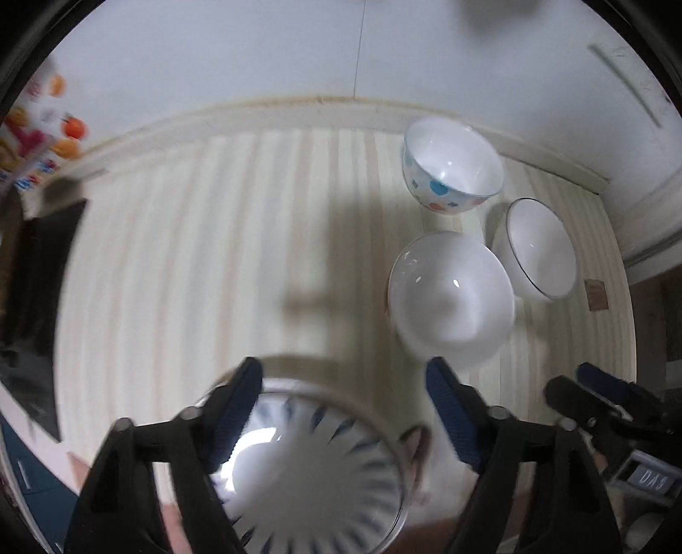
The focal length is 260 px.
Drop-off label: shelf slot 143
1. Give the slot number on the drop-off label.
Slot 143
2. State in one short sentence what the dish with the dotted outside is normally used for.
It is normally used for holding food such as soup or rice.
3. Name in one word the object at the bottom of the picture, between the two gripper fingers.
Bowl
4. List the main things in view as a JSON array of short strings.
["bowl with colored dots", "two plain white bowls", "large bowl with blue marks", "striped tabletop", "black gripper", "white wall"]
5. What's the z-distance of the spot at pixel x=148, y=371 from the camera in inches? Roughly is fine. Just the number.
8
